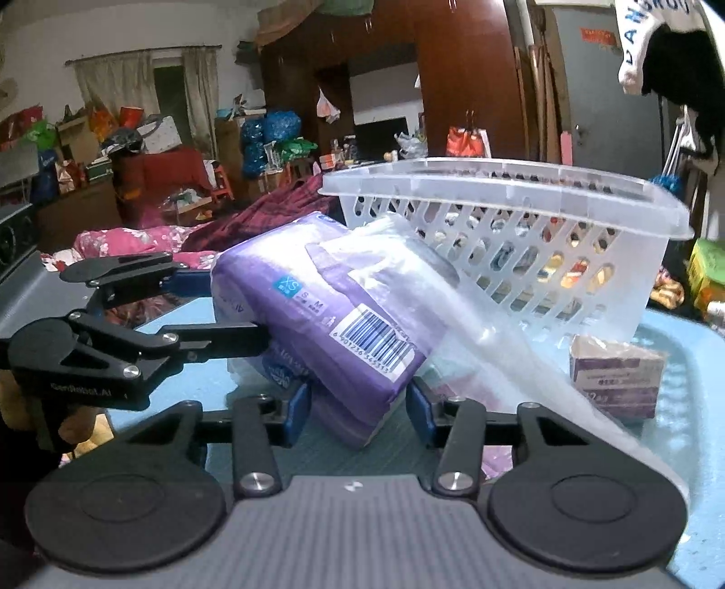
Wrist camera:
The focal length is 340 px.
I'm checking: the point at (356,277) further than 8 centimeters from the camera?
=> Yep.
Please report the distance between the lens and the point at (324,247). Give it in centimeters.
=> 17.9
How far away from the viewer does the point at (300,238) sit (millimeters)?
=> 182
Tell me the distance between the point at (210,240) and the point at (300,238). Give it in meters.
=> 1.315
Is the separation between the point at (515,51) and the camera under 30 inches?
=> Nope.
